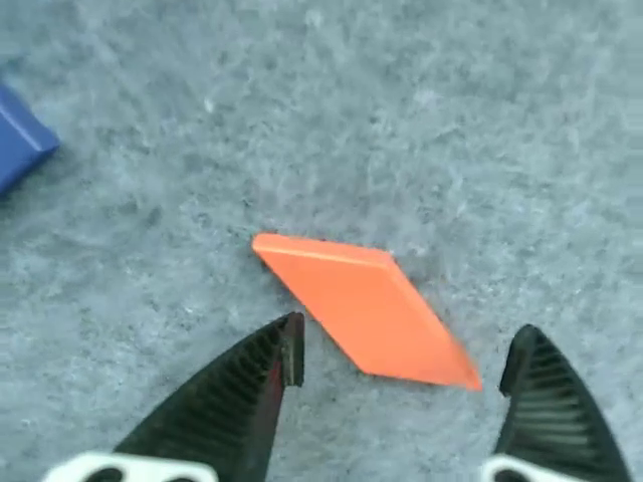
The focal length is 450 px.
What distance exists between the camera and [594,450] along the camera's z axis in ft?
0.261

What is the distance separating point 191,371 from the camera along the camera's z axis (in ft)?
0.458

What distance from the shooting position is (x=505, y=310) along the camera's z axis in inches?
5.22

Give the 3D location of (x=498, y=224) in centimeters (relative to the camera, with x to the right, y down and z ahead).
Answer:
(4.5, -0.5, 12.4)

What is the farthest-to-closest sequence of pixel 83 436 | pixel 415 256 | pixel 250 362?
pixel 83 436, pixel 415 256, pixel 250 362

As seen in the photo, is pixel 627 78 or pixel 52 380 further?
pixel 52 380

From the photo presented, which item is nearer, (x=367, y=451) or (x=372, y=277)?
(x=372, y=277)

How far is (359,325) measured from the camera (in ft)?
0.409

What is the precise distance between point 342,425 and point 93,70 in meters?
0.123

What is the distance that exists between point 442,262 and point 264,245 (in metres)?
0.050

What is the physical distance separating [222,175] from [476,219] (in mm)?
69

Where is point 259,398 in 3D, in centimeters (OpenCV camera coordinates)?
(-1.5, 3.2, 9.2)

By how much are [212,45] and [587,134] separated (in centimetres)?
9.6

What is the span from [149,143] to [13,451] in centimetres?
11.7

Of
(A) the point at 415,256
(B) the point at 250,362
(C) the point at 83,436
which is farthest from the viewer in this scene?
(C) the point at 83,436

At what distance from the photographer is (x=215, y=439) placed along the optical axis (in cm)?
8.1

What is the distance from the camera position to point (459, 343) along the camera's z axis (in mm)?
135

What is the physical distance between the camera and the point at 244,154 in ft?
0.385

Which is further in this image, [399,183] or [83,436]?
[83,436]

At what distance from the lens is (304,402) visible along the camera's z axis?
5.66 inches

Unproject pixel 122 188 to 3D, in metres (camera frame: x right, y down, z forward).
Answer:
(-0.056, -0.014, 0.120)

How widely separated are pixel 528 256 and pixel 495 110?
0.041m

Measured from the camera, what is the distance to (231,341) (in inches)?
5.36
